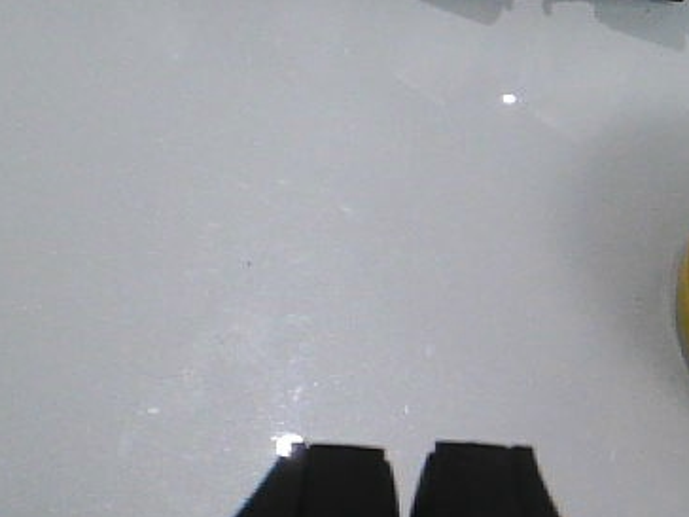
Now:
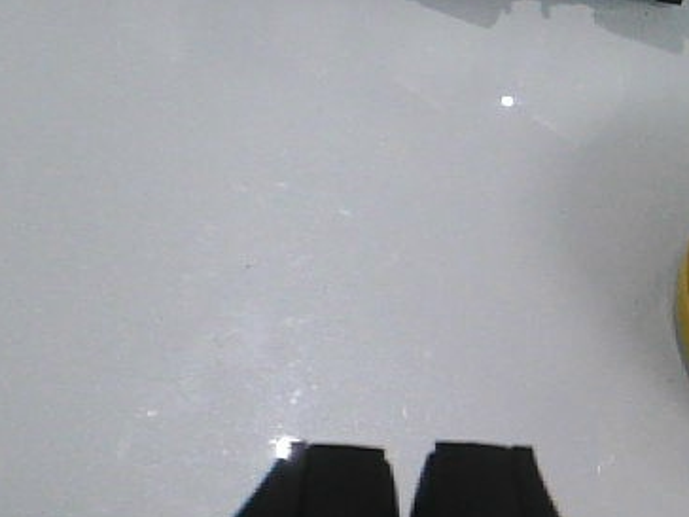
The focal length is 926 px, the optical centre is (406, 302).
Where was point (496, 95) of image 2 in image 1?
[498, 92]
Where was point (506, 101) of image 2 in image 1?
[508, 98]
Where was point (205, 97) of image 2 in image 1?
[206, 95]
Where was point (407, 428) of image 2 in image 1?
[409, 426]
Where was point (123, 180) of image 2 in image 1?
[124, 178]
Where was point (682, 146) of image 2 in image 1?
[683, 143]
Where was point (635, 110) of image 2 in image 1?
[636, 107]
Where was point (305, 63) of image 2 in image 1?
[306, 60]
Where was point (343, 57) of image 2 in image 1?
[344, 55]
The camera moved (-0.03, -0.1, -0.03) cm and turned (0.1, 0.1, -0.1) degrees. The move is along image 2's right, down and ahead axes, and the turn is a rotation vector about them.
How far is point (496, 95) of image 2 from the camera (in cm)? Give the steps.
In image 1: (498, 92)
Lens distortion: small
Corrected for the turn = (498, 92) rotated by (-0.1, -0.1, 0.1) degrees = (497, 94)
Parallax in x = 497 − 496 = 1 px, too small to triangulate
Estimated depth ≈ 52.8 cm
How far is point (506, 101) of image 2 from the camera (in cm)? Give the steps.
In image 1: (508, 98)
Lens distortion: small
Corrected for the turn = (508, 98) rotated by (-0.1, -0.1, 0.1) degrees = (507, 100)
Parallax in x = 507 − 506 = 1 px, too small to triangulate
Estimated depth ≈ 52.6 cm
